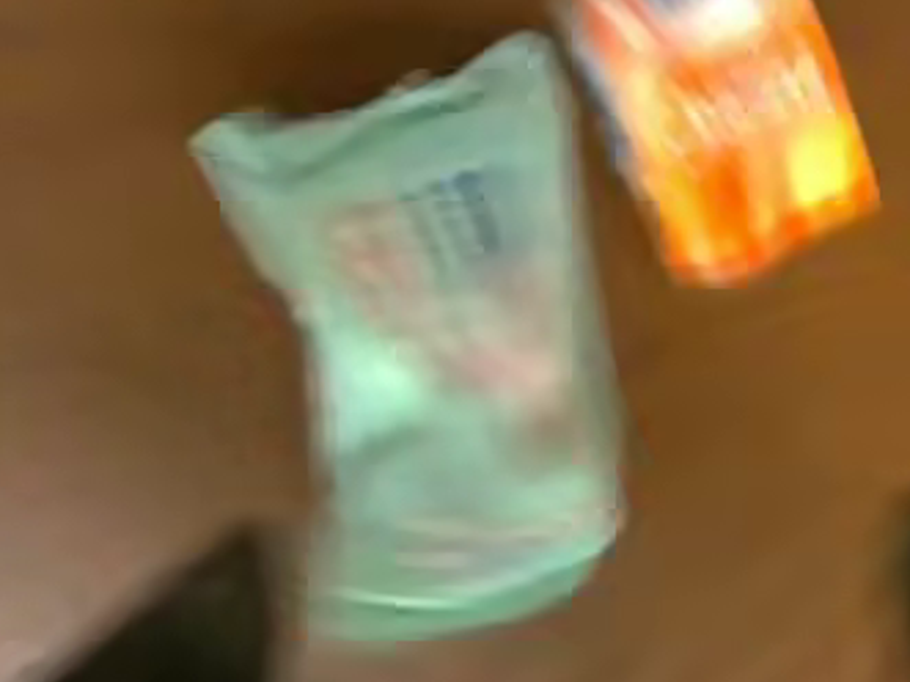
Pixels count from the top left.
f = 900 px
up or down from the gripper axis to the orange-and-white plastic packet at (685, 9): Up
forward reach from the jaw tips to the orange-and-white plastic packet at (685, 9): 13.1 centimetres
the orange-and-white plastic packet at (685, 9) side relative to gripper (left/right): Right
